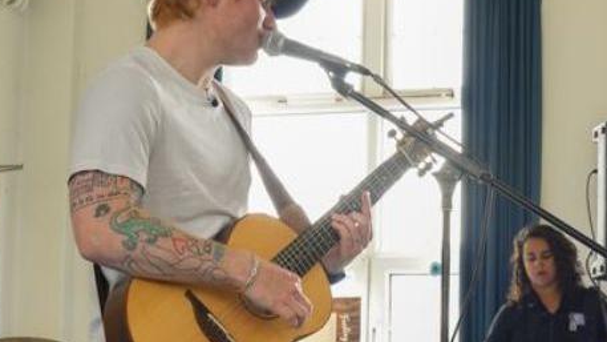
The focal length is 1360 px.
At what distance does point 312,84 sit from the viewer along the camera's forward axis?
7.27 m

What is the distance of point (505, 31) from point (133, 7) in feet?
6.63

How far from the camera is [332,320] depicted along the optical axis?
678 centimetres

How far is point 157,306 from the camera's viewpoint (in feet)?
6.45

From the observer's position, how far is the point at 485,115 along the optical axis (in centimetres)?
661

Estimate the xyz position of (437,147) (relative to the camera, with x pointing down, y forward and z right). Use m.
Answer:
(-0.05, 2.62, 0.26)

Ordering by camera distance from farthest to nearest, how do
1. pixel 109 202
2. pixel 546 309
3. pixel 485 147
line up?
pixel 485 147
pixel 546 309
pixel 109 202

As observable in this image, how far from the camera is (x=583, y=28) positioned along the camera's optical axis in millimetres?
6695

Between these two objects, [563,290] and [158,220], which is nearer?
[158,220]

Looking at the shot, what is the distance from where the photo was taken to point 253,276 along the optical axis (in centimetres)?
201

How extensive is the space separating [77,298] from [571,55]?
112 inches

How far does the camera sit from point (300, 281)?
7.10ft

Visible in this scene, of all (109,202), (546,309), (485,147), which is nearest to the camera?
(109,202)

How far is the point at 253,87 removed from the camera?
7.34m

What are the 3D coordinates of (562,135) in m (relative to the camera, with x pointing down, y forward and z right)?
(-0.17, 6.61, 1.26)

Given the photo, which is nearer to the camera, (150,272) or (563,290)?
(150,272)

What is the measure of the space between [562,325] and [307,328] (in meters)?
3.32

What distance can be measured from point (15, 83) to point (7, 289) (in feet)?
3.60

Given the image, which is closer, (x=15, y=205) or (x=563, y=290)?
(x=563, y=290)

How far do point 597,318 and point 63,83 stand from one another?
3291 mm

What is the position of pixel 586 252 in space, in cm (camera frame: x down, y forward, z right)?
(38, 632, 132)

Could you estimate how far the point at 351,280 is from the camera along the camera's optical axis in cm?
699

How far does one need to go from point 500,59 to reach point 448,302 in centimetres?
398
